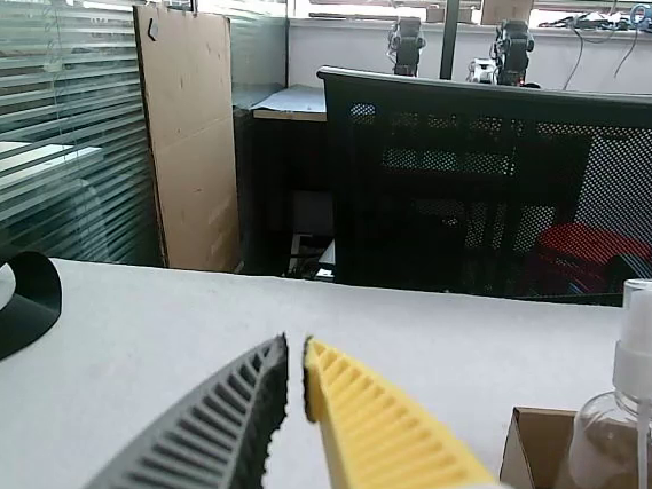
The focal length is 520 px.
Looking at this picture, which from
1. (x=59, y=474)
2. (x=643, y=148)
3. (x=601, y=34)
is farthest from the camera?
(x=601, y=34)

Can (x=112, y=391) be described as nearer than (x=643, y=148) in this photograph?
Yes

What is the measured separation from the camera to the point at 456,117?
1.995ft

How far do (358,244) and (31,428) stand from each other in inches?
18.39

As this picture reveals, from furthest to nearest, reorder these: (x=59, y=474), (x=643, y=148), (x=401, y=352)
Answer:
(x=643, y=148) → (x=401, y=352) → (x=59, y=474)

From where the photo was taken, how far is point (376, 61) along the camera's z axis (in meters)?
1.793

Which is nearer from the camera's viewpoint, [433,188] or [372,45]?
[433,188]

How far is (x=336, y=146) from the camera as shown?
25.31 inches

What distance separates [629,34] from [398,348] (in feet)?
5.935

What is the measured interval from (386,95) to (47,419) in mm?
473

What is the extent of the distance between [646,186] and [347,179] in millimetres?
354

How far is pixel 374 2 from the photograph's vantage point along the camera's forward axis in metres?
1.811

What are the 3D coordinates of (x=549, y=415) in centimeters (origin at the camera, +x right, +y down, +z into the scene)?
(11.5, 8.8, 27.1)

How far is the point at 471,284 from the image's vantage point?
0.707 m

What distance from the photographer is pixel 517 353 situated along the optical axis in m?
0.400

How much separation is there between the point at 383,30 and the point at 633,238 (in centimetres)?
133.3

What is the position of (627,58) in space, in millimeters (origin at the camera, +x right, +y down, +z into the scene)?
(1018, -628, 1755)

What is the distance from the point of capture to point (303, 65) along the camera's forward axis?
185.5cm

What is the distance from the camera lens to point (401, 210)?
0.672 m

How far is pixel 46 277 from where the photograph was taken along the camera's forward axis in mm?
435

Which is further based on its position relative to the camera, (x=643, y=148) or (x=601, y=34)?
(x=601, y=34)

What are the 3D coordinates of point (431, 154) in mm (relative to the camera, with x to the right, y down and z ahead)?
(129, -111, 633)

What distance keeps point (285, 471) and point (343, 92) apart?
44.7 centimetres
